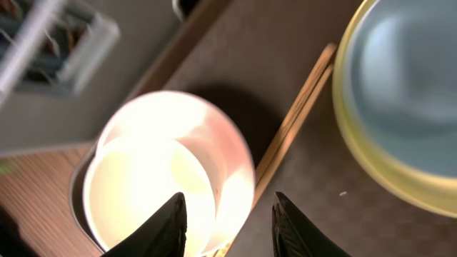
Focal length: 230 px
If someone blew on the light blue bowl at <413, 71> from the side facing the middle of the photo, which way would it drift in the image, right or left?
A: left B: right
B
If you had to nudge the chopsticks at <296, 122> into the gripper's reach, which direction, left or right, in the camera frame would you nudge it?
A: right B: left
B
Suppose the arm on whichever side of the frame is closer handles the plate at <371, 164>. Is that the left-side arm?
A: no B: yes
A
